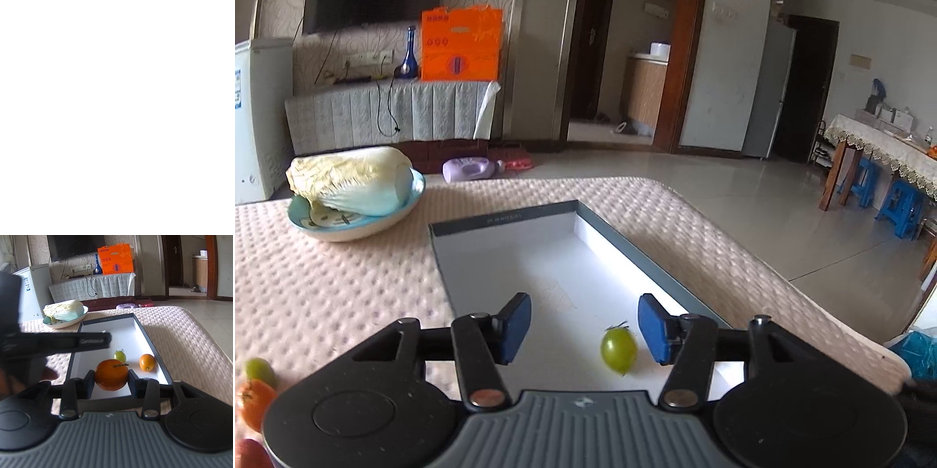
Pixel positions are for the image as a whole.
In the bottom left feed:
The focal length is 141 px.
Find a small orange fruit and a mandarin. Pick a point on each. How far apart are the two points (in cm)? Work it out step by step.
Small orange fruit: at (147, 362), depth ~ 25.8 cm
Mandarin: at (111, 375), depth ~ 12.4 cm
Gap across the image ~ 7.0 cm
Depth gap = 25.8 - 12.4 = 13.4 cm
Total distance = sqrt(gap across the image**2 + depth gap**2) = sqrt(7.0**2 + 13.4**2) = 15.1 cm
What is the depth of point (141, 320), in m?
0.49
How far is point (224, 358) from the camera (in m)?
0.25
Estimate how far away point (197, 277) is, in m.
2.57
